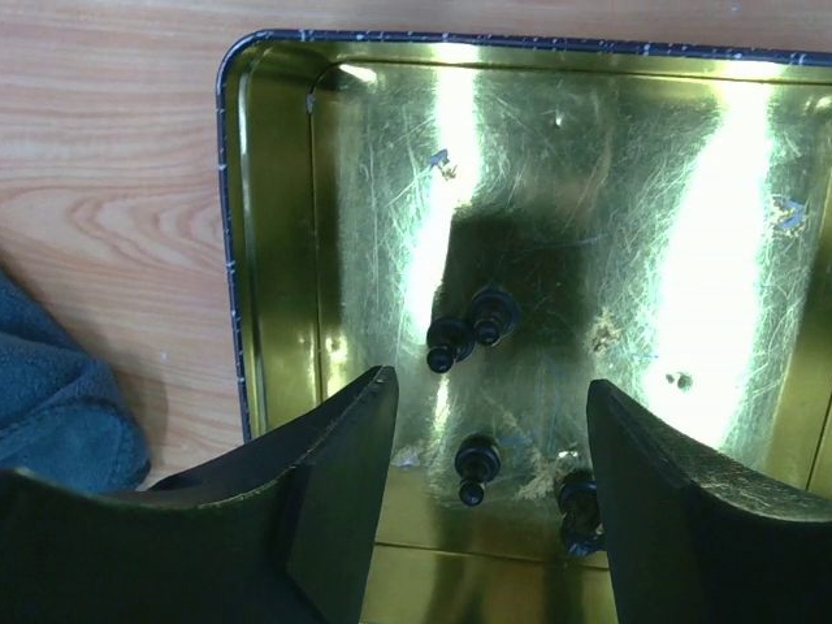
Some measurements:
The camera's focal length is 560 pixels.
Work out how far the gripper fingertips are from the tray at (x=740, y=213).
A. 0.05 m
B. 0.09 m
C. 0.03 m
B
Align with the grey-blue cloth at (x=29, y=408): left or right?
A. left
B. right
A
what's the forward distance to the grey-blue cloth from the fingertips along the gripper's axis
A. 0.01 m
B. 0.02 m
A
